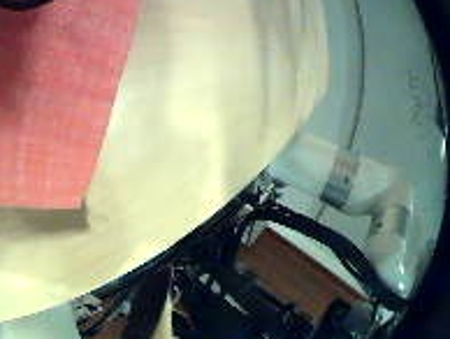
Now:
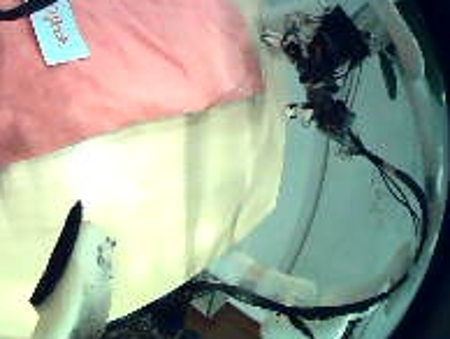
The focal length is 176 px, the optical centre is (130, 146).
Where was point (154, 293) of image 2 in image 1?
[191, 214]
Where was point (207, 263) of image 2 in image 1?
[276, 148]
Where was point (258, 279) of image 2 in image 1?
[350, 175]
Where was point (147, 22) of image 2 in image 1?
out of view
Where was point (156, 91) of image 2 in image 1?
out of view
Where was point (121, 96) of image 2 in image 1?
out of view
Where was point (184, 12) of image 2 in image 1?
out of view
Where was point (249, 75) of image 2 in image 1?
out of view
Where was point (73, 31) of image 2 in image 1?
out of view
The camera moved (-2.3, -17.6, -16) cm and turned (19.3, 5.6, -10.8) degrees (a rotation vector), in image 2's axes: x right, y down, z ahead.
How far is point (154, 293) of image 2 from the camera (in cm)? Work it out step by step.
In image 1: (191, 214)
Lens distortion: too large to triangulate
Depth ≈ 26.8 cm
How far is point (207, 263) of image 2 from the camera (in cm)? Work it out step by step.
In image 1: (276, 148)
Lens distortion: too large to triangulate
Depth ≈ 34.0 cm
